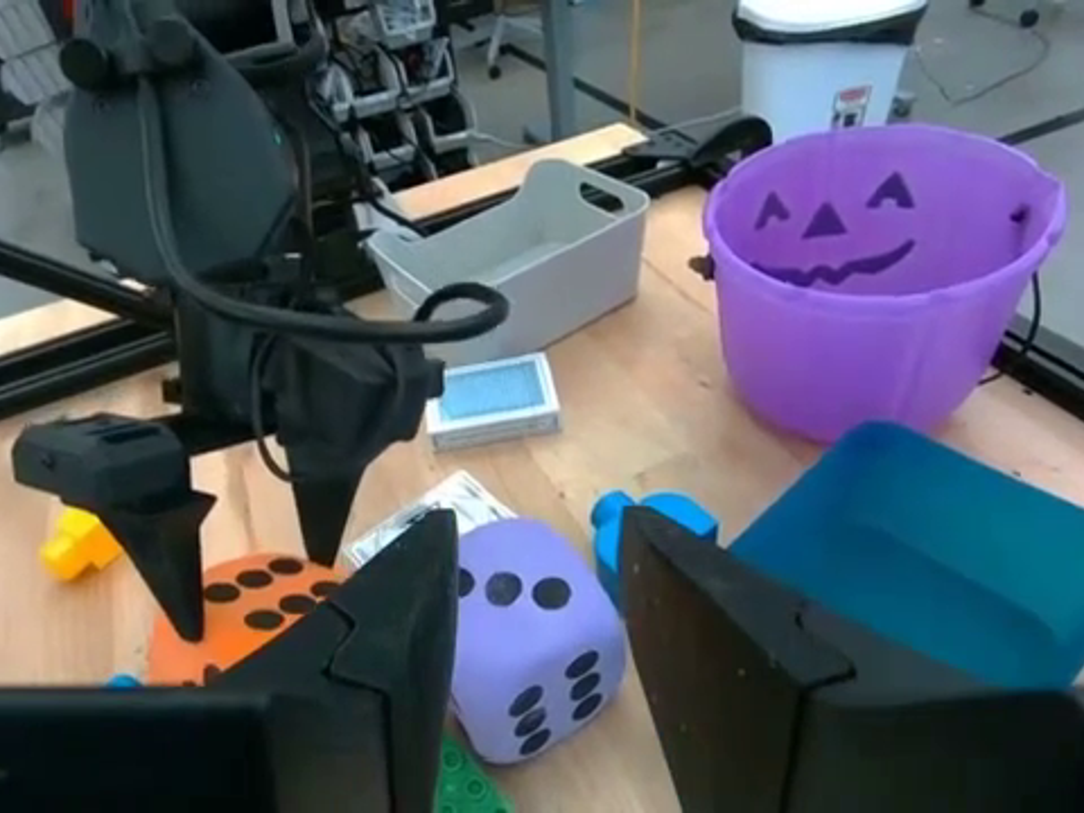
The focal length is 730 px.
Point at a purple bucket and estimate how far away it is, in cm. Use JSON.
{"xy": [884, 226], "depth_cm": 48.2}
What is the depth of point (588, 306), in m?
0.564
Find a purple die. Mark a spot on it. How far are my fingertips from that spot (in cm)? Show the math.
Where the fingertips would meet: at (535, 534), depth ~ 10.9 cm
Purple die: at (538, 628), depth ~ 30.3 cm
Forward = object depth - fingertip depth = 30.3 - 10.9 = 19.4 cm
Right of the fingertips ~ 2.0 cm
Down from the fingertips ~ 7.2 cm
Distance = sqrt(forward**2 + right**2 + down**2) = sqrt(19.4**2 + 2.0**2 + 7.2**2) = 20.8 cm
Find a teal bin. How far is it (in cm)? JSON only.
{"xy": [990, 574], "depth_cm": 36.1}
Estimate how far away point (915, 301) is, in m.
0.340
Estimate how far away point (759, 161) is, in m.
0.462
